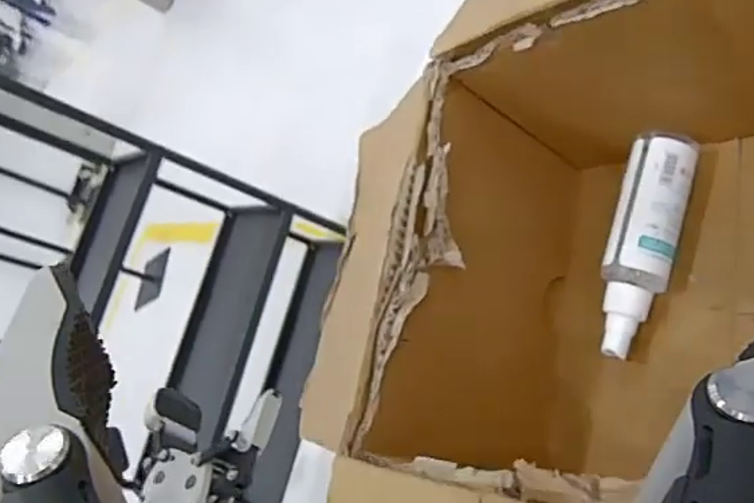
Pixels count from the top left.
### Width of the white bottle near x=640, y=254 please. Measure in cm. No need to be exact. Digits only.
4

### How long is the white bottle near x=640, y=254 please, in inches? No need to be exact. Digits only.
6

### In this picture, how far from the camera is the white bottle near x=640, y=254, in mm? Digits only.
375

